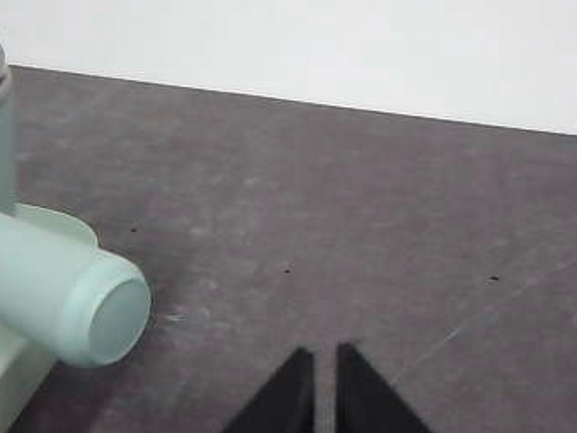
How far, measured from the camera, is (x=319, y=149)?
0.639m

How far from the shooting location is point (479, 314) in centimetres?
43.3

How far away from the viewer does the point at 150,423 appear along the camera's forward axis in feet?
1.110

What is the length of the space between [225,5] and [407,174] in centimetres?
25.4

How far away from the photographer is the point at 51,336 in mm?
209

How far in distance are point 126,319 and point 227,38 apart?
0.551 meters

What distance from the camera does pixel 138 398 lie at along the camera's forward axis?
0.352 metres

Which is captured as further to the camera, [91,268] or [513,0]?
[513,0]

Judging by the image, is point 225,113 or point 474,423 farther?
point 225,113

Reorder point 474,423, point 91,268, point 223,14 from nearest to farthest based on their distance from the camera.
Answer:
point 91,268
point 474,423
point 223,14

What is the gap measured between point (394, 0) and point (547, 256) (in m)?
0.305

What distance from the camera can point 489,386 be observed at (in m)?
0.376

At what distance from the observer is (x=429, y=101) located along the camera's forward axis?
72.9 centimetres

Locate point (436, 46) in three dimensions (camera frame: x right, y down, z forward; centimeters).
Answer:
(13.8, -15.8, 70.5)

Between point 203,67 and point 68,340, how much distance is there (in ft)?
1.877

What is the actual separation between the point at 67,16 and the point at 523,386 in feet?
1.872

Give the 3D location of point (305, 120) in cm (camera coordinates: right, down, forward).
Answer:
(1.6, -8.9, 70.2)

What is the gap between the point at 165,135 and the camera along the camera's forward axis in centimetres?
63.9

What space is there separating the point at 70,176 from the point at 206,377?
0.806 ft

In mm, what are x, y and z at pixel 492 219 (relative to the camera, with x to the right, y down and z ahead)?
(146, 2, 545)

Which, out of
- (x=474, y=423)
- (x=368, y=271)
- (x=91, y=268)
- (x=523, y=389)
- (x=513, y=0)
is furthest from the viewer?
(x=513, y=0)

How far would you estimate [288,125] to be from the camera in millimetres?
685

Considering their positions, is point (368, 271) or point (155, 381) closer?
point (155, 381)
